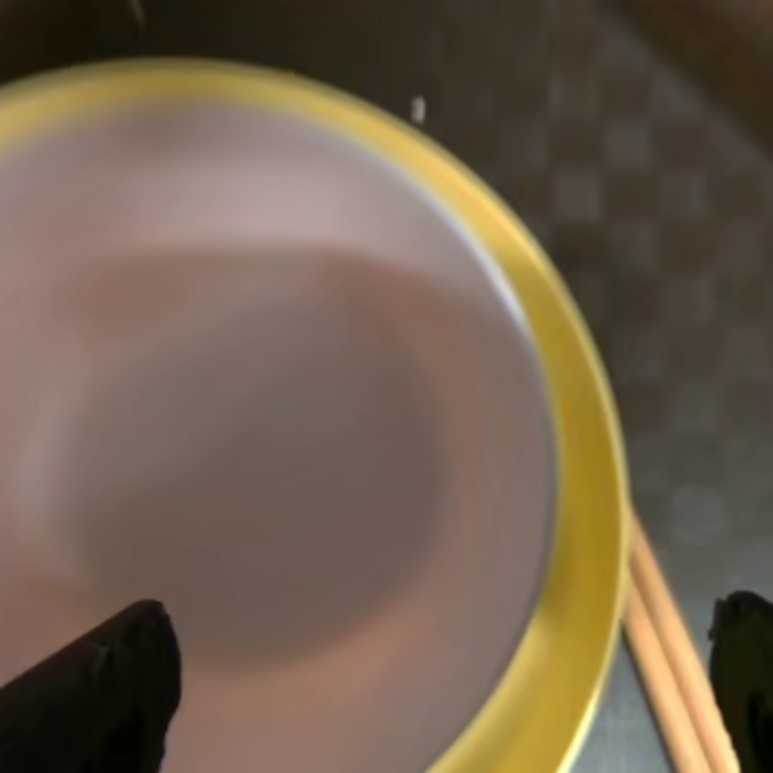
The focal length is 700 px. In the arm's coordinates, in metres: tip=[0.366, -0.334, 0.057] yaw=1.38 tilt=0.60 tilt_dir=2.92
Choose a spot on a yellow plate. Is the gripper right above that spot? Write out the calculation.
Yellow plate: at (524, 733)
Going straight down, the gripper lands at: (427, 579)
Error right in the image ≈ 0.020 m
Error up in the image ≈ -0.028 m
Image right, in the arm's axes = (cos(yaw), sin(yaw)) = (cos(1.38), sin(1.38)) = (0.190, 0.982)
Image up, in the arm's axes = (-sin(yaw), cos(yaw)) = (-0.982, 0.190)
Move = error right · image right + error up · image up = 0.020 · (0.190, 0.982) + (-0.028) · (-0.982, 0.190) = (0.031, 0.014) m
Goal = tip + move = (0.366, -0.334) + (0.031, 0.014) = (0.397, -0.320) m
Distance to move = √(0.031² + 0.014²) = 0.034 m
Lined up (within 0.02 m)? 0.034 ≥ 0.02, so no
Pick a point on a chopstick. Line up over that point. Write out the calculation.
Chopstick: at (658, 634)
Going straight down, the gripper lands at: (427, 579)
Error right in the image ≈ 0.050 m
Error up in the image ≈ -0.012 m
Image right, in the arm's axes = (cos(yaw), sin(yaw)) = (cos(1.38), sin(1.38)) = (0.190, 0.982)
Image up, in the arm's axes = (-sin(yaw), cos(yaw)) = (-0.982, 0.190)
Move = error right · image right + error up · image up = 0.050 · (0.190, 0.982) + (-0.012) · (-0.982, 0.190) = (0.021, 0.047) m
Goal = tip + move = (0.366, -0.334) + (0.021, 0.047) = (0.387, -0.287) m
Distance to move = √(0.021² + 0.047²) = 0.051 m
Lined up before moving (within 0.02 m)? 0.051 ≥ 0.02, so no
